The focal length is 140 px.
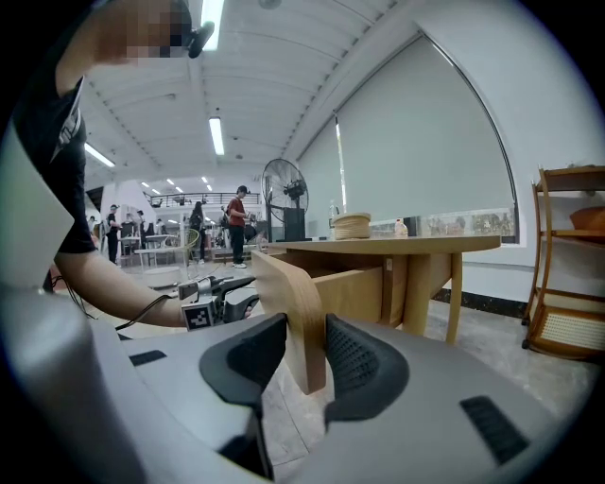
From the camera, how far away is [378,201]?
4.967ft

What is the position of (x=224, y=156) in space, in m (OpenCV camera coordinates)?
(-2.445, -2.525, 3.524)

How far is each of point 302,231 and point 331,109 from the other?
2.319 metres

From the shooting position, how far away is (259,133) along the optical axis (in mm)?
2874

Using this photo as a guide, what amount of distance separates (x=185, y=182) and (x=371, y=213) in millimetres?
6490

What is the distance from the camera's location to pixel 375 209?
5.115 ft

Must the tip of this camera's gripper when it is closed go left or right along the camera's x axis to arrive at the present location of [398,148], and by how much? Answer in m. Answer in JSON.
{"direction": "right", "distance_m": 0.944}

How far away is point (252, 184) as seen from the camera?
16.781 ft

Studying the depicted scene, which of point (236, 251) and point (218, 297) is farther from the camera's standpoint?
point (236, 251)

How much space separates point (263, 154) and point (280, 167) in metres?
2.885

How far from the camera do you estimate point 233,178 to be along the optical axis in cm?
482.7

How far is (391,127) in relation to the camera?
1.180 meters

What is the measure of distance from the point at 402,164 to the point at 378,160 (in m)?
0.329

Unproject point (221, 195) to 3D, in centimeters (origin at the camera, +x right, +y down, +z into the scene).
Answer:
(-322.5, -176.0, 479.8)

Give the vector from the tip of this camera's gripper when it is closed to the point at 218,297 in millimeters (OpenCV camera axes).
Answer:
(-188, 69, 169)

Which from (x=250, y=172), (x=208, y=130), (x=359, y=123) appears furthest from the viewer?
(x=250, y=172)

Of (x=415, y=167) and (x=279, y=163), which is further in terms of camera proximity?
(x=279, y=163)

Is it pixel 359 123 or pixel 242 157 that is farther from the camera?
pixel 242 157

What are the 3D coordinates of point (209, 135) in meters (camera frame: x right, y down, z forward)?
(-2.337, -2.538, 2.559)

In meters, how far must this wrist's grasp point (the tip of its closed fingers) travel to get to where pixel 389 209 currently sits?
1.610

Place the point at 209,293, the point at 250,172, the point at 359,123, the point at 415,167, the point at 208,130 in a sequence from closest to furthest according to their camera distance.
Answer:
1. the point at 209,293
2. the point at 415,167
3. the point at 359,123
4. the point at 208,130
5. the point at 250,172

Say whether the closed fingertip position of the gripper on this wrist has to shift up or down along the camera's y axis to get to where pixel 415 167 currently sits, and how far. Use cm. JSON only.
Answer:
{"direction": "up", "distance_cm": 74.5}

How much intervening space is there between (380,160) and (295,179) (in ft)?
3.408

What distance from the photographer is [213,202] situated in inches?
187.43

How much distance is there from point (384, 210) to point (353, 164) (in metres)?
0.846

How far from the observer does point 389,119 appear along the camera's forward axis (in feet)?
3.843

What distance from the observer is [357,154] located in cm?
171.8
